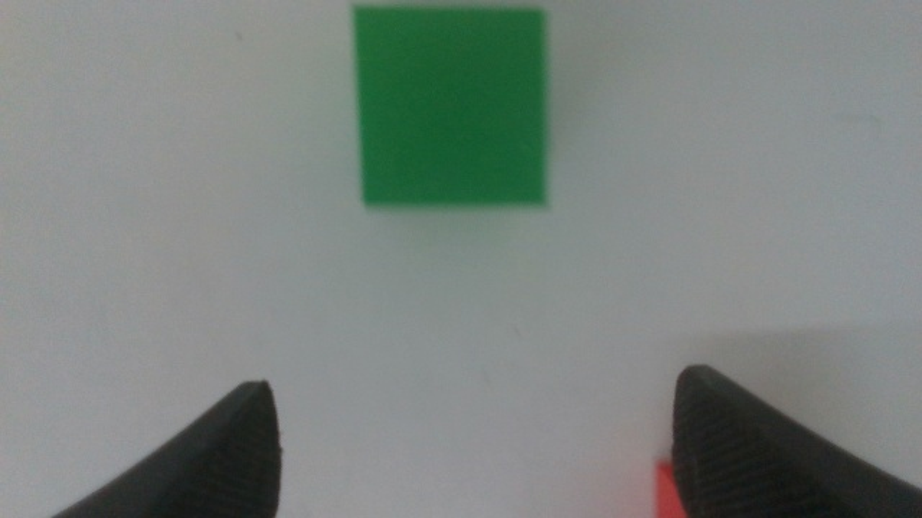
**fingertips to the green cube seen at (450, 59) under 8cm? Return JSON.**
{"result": false}

